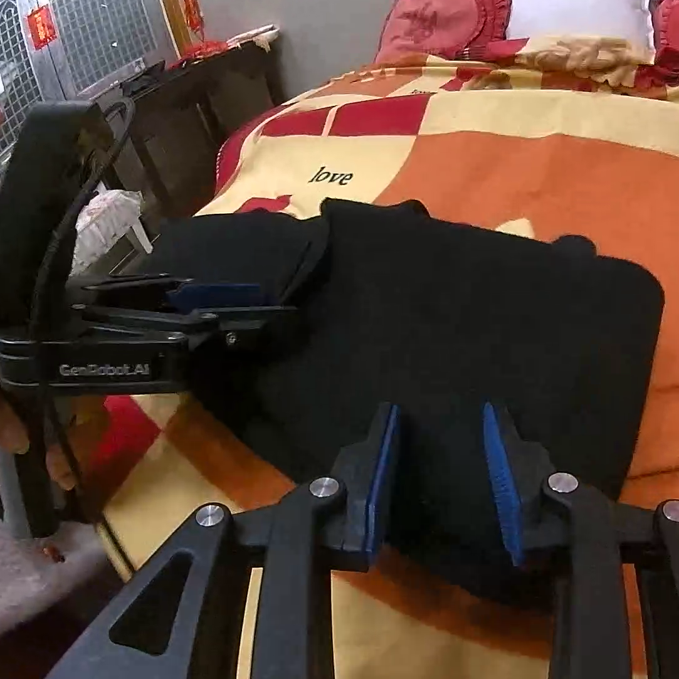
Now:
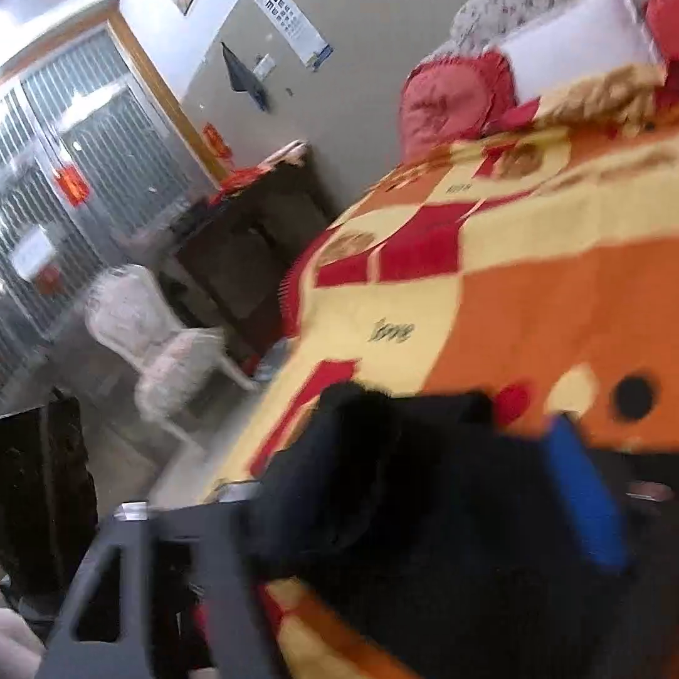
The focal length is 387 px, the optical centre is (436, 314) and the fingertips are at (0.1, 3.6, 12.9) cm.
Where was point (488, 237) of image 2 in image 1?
[452, 109]
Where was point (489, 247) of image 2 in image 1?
[451, 117]
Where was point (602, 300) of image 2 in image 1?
[551, 177]
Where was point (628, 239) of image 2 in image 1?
[588, 138]
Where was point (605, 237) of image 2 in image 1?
[566, 132]
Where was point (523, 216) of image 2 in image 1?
[492, 97]
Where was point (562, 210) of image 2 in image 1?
[533, 102]
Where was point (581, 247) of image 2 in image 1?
[540, 135]
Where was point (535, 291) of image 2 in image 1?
[487, 159]
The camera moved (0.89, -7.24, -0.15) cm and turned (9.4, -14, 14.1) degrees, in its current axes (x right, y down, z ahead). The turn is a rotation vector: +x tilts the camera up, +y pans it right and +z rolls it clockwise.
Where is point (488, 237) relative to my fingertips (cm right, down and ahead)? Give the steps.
Same point in image 1: (452, 109)
Lens distortion: too large to triangulate
Depth ≈ 33.7 cm
Right of the camera = (x − centre x) × depth / focal length = (488 − 436) × 33.7 / 387 = 4.5 cm
Down from the camera = (y − centre y) × depth / focal length = (237 − 314) × 33.7 / 387 = -6.7 cm
Offset = (right, down, depth) − fingertips = (4.5, -6.7, 33.7) − (0.1, 3.6, 12.9) = (4.4, -10.3, 20.8) cm
Would closing now pinch that exact spot? no
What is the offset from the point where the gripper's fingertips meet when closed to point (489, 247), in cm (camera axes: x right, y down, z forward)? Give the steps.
Same point in image 1: (451, 117)
Lens distortion: too large to triangulate
Depth ≈ 33.4 cm
Right of the camera ≈ 4.7 cm
Down from the camera ≈ -5.9 cm
Offset = (right, down, depth) − fingertips = (4.7, -5.9, 33.4) − (0.1, 3.6, 12.9) = (4.6, -9.5, 20.5) cm
Would closing now pinch that exact spot? no
